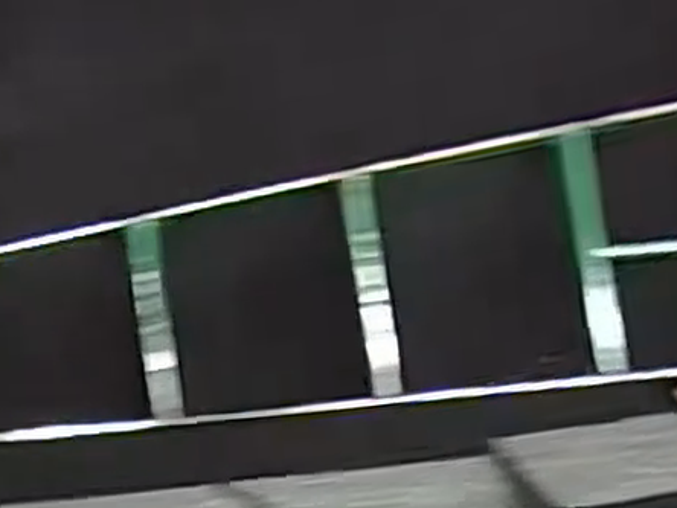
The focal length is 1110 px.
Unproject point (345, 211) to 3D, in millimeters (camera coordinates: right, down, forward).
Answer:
(2, -15, 407)

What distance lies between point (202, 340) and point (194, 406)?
0.024 m

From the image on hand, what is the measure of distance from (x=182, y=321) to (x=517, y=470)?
14.6 centimetres

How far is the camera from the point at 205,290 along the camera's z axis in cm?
39.9

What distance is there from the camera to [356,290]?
0.404 meters

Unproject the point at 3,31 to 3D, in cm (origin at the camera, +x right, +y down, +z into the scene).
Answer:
(-13.7, -9.2, 44.6)

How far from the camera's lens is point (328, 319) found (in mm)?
402

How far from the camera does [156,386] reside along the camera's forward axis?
39.1 centimetres

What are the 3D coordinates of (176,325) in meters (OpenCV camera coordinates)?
(-0.059, 0.026, 0.396)

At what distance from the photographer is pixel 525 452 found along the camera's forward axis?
438 mm

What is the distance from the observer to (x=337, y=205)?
0.408 meters

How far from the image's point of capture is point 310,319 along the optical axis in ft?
1.317

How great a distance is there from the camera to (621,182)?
1.803ft

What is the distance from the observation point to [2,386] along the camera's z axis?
1.280 feet

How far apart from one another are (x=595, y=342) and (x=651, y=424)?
0.147 ft
